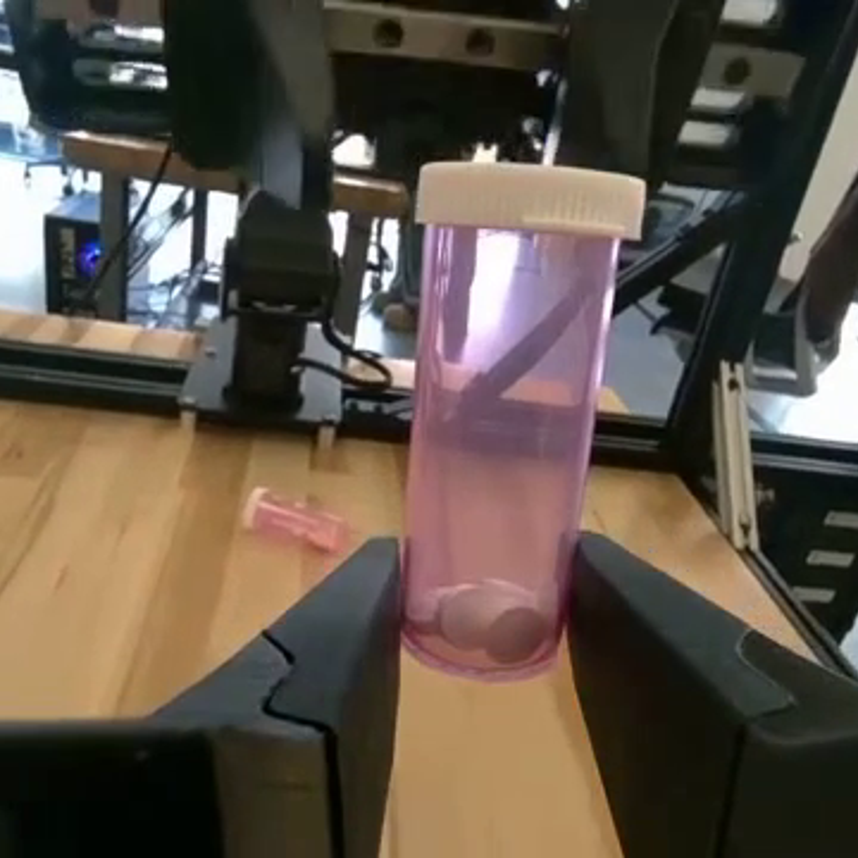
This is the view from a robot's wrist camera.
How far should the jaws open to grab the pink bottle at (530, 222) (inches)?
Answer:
Probably around 0.9 in.
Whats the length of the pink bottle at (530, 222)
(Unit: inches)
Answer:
Somewhere around 2.5 in.
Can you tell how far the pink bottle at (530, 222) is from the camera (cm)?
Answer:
8.5 cm.
